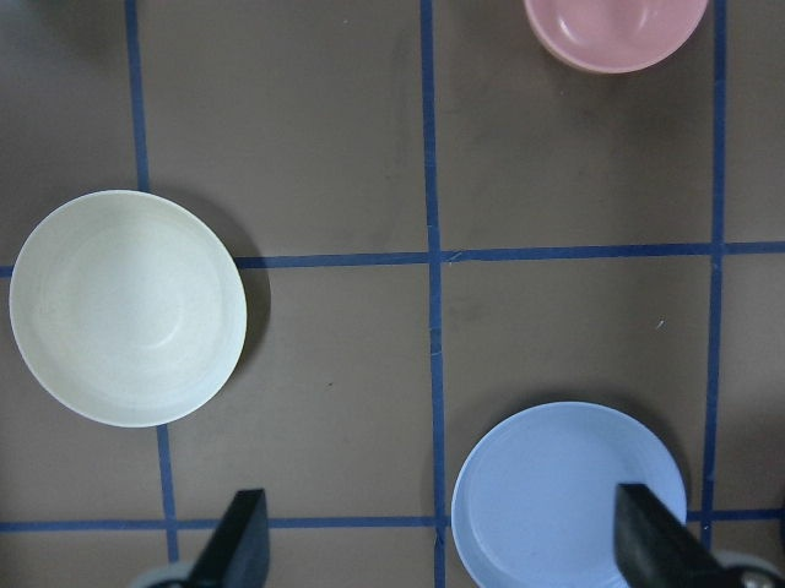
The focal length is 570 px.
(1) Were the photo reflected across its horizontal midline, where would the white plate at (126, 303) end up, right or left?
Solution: Left.
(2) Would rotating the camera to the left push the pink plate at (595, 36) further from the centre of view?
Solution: Yes.
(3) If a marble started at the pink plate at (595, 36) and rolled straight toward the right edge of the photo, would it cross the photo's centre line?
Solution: No.
